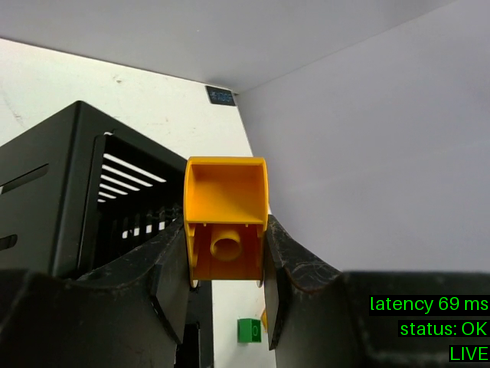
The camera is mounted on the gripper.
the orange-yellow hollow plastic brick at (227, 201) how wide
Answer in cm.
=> 3.3 cm, roughly.
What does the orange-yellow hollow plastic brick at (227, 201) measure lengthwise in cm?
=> Maybe 5.3 cm.
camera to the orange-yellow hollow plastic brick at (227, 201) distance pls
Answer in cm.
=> About 12.5 cm from the camera.
